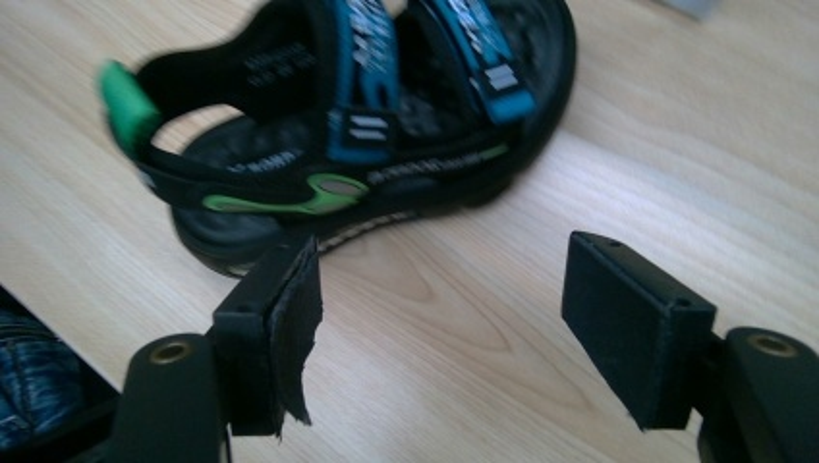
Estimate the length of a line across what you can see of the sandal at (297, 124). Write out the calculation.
True span ≈ 16.5 cm
Edges: (142, 171), (575, 43)
Span in the image = sqrt((575 - 142)^2 + (171 - 43)^2) = 452 px
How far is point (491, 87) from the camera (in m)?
0.143
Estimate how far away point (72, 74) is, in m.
0.232
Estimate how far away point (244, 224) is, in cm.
16.8
